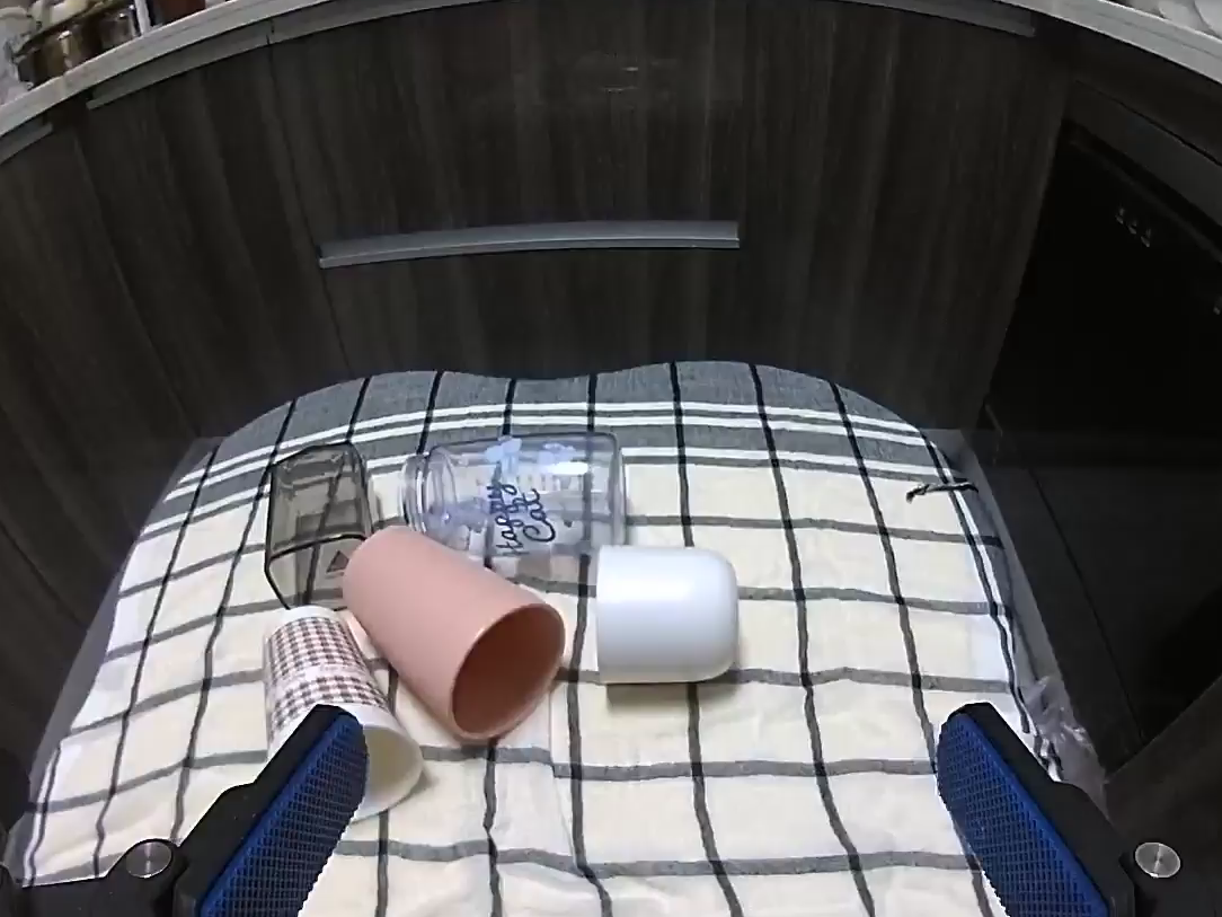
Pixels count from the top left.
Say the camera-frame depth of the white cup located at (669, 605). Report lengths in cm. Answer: It's 31.1 centimetres away.
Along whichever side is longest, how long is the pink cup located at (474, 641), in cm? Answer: That's around 12.1 centimetres.
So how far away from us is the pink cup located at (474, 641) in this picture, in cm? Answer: I'd say 28.3 centimetres.
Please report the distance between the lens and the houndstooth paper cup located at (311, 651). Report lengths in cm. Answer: Estimated at 29.6 centimetres.
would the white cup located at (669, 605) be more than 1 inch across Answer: yes
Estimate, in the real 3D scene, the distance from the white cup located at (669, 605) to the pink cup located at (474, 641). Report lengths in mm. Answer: approx 88 millimetres
